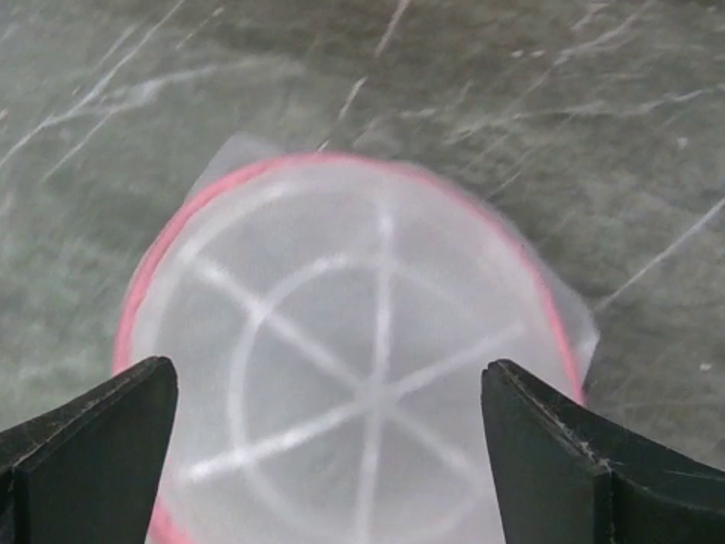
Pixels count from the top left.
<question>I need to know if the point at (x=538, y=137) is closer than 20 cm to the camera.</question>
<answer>No.</answer>
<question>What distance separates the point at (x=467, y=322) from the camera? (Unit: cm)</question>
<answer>About 21.9 cm.</answer>
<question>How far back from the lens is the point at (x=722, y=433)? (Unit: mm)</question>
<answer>About 282 mm.</answer>
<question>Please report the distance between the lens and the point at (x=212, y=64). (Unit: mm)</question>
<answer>About 377 mm.</answer>
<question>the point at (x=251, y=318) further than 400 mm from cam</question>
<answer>No.</answer>
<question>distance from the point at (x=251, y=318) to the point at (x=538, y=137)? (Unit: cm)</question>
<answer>About 19.7 cm.</answer>
